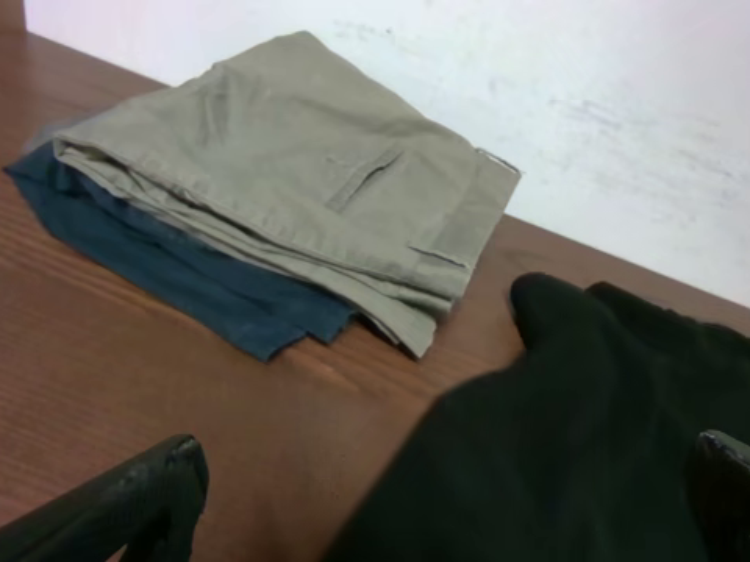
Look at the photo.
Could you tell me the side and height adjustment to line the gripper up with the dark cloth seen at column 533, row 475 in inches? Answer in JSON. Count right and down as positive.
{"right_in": 2.0, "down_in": 6.3}
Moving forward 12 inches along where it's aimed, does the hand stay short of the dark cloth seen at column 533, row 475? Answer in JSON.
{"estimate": false}
